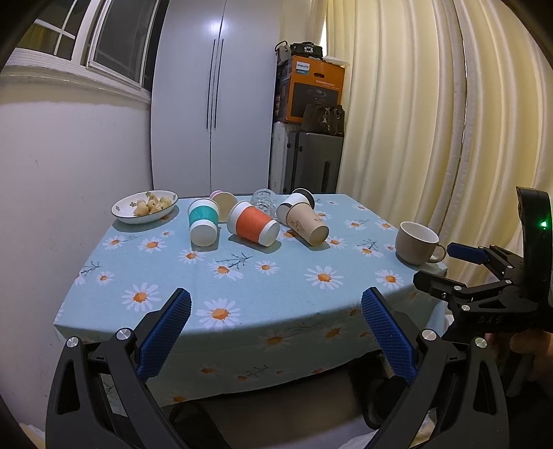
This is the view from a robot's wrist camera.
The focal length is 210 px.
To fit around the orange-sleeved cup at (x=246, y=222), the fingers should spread 63 mm.
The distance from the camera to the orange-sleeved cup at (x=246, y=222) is 418 mm.
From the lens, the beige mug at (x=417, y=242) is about 367 mm away.
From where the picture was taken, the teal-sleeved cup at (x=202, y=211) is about 416 mm away.
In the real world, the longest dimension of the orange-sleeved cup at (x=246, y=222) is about 108 mm.
